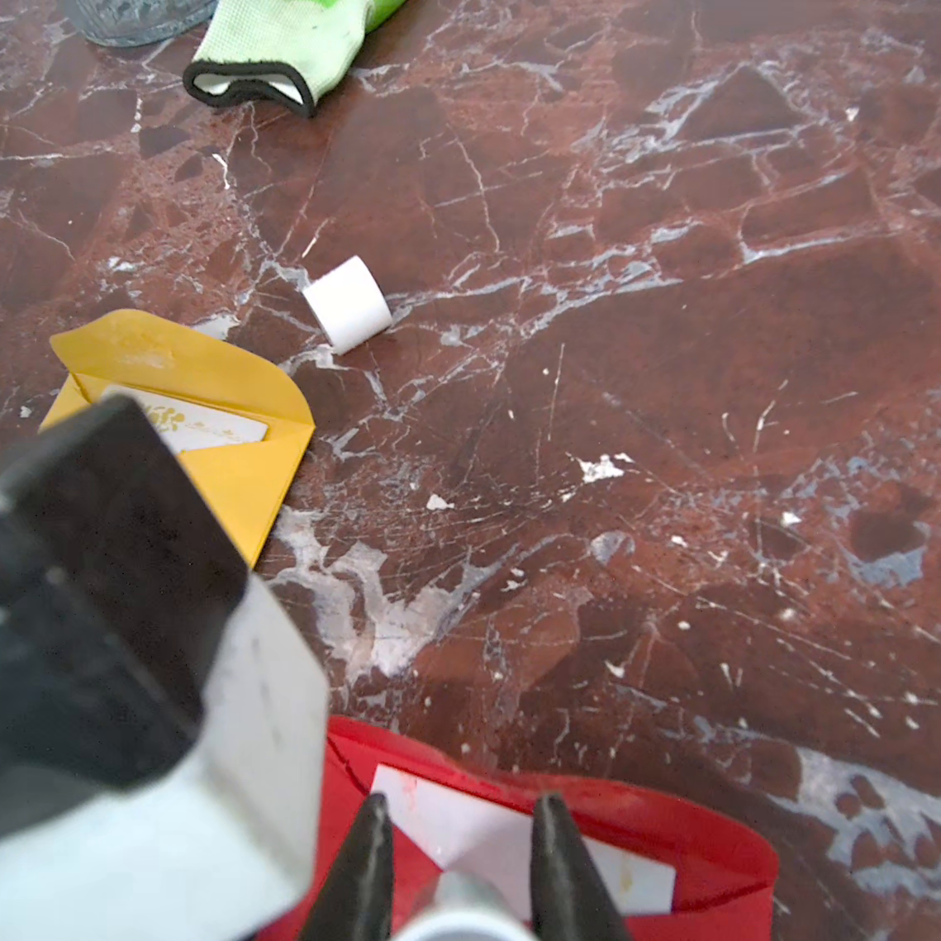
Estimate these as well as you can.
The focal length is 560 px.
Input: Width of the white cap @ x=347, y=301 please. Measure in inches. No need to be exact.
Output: 1 inch
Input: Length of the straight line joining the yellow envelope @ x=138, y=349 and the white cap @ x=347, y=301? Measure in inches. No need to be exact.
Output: 3 inches
